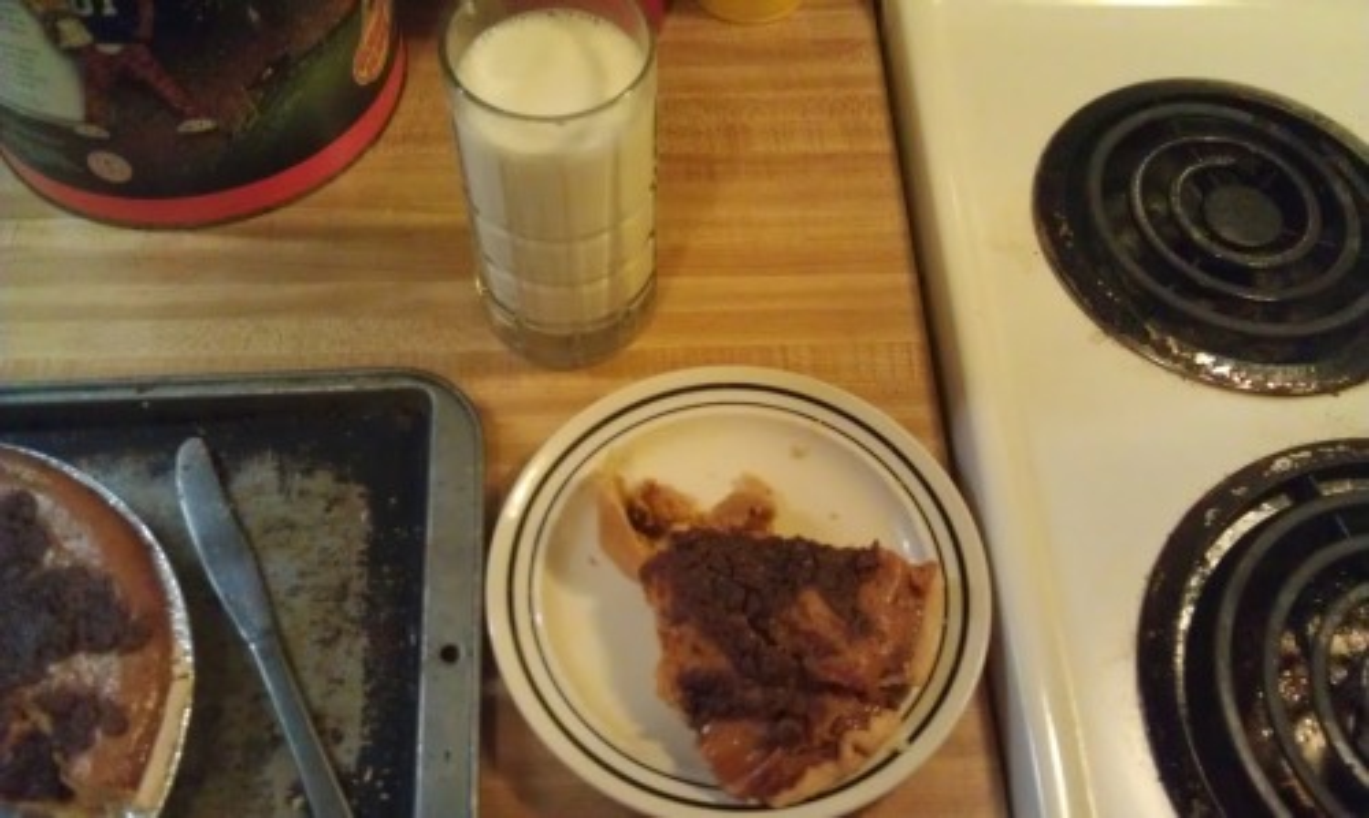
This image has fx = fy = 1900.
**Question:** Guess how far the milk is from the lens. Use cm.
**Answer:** The milk has a depth from the camera of 69.0 cm.

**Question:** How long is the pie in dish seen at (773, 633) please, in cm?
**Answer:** The longest measurement of the pie in dish seen at (773, 633) is around 13.9 cm.

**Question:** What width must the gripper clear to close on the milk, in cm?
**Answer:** The milk is approximately 7.1 cm in width.

